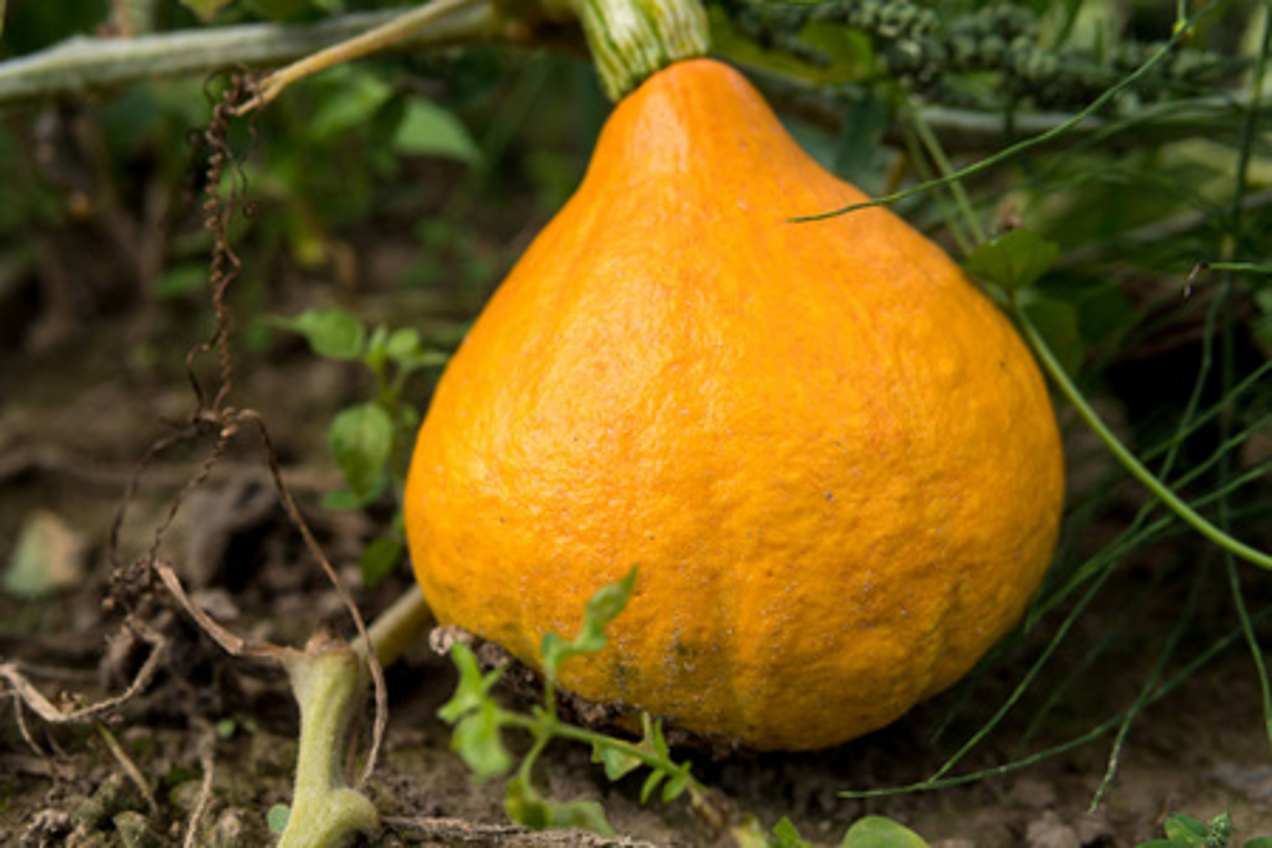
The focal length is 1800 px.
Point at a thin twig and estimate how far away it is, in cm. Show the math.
Position in the image: (340, 589)
Edge pixels: (250, 411), (374, 770)
Size in the image = sqrt((374 - 250)^2 + (770 - 411)^2) = 380 px
Physical size ≈ 11.1 cm
Distance = focal length * physical size / size in the image = 1800 * 11.1 / 380 = 52.6 cm
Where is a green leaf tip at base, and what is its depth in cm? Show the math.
Position in the image: (589, 626)
Edge pixels: (544, 674), (637, 569)
Size in the image = sqrt((637 - 544)^2 + (674 - 569)^2) = 140 px
Physical size ≈ 3.4 cm
Distance = focal length * physical size / size in the image = 1800 * 3.4 / 140 = 43.7 cm
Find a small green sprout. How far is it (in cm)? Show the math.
Position in the image: (549, 727)
Edge pixels: (459, 682), (705, 798)
Size in the image = sqrt((705 - 459)^2 + (798 - 682)^2) = 272 px
Physical size ≈ 6.6 cm
Distance = focal length * physical size / size in the image = 1800 * 6.6 / 272 = 43.7 cm
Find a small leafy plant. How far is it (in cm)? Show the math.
Position in the image: (371, 419)
Edge pixels: (360, 320), (385, 575)
Size in the image = sqrt((385 - 360)^2 + (575 - 320)^2) = 256 px
Physical size ≈ 8.8 cm
Distance = focal length * physical size / size in the image = 1800 * 8.8 / 256 = 61.9 cm
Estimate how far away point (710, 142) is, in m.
0.545
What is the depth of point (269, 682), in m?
0.587
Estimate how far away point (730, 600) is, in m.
0.503
